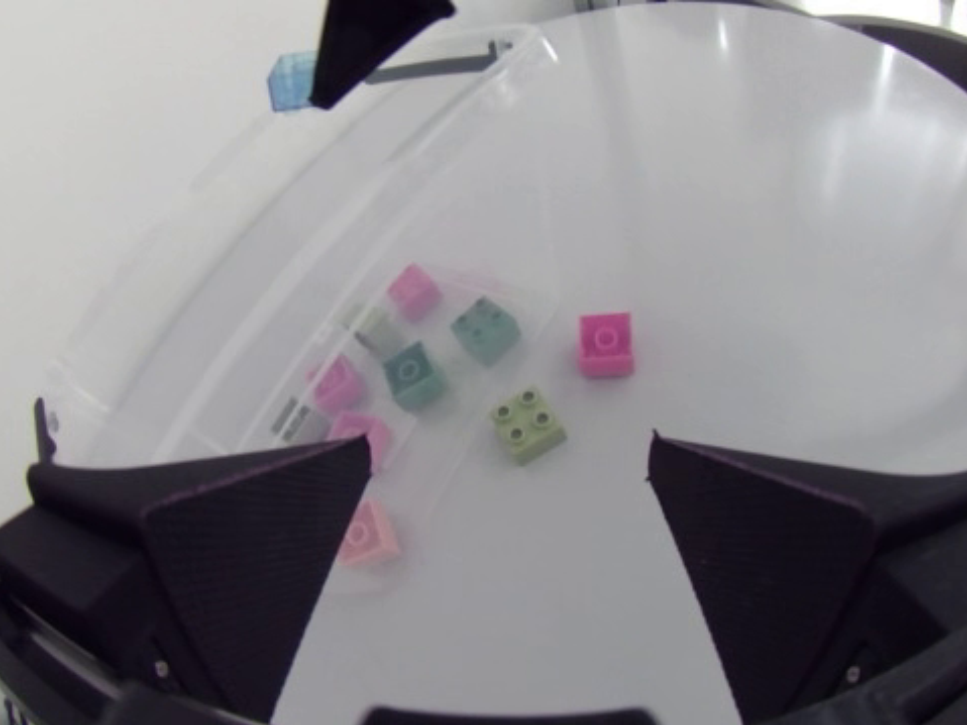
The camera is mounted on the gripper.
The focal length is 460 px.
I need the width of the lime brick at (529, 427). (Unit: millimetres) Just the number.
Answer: 30
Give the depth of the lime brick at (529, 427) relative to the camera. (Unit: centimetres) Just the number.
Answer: 24.2
